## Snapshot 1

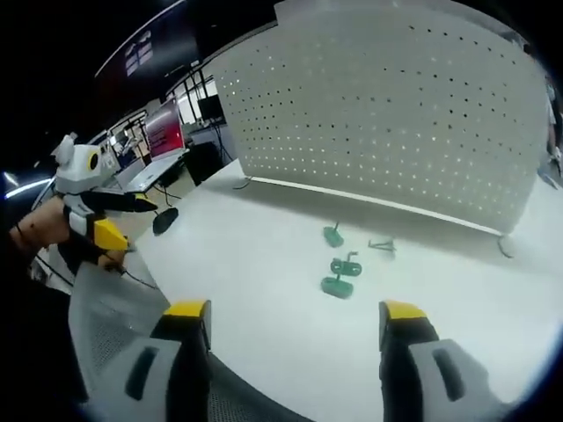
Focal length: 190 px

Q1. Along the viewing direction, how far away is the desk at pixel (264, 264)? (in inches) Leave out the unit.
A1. 11.6

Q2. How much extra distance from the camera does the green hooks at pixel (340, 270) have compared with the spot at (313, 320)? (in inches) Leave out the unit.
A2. 1.6

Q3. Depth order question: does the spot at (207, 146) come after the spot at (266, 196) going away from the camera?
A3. Yep

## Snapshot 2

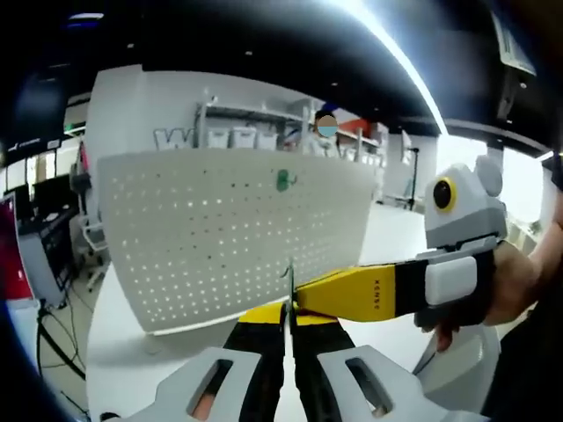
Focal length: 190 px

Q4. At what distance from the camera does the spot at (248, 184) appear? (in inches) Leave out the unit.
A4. 13.1

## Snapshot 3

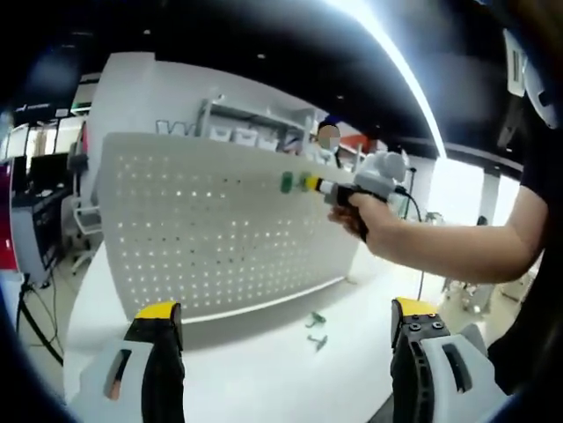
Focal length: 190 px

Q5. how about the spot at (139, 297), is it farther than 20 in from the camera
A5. Nope

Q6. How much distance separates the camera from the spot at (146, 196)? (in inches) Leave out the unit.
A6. 9.1

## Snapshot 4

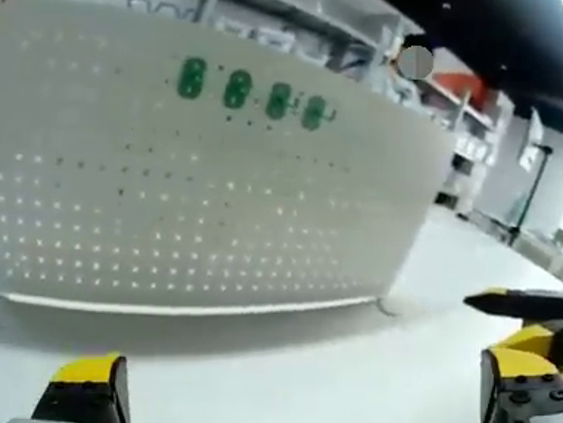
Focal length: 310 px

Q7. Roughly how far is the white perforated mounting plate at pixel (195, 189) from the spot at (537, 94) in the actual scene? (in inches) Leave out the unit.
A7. 205.3

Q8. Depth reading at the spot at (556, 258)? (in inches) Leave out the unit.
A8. 85.0

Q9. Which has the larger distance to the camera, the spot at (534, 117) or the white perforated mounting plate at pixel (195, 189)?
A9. spot at (534, 117)

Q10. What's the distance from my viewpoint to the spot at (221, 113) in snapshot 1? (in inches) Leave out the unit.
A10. 94.6

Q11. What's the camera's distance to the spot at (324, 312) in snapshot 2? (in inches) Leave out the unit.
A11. 3.1

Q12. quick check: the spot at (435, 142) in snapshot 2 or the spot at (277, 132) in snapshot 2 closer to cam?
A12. spot at (277, 132) in snapshot 2

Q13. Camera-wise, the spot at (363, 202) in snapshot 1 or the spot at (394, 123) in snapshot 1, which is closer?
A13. spot at (394, 123) in snapshot 1

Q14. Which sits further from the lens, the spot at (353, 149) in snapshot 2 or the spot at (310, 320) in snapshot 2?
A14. spot at (353, 149) in snapshot 2

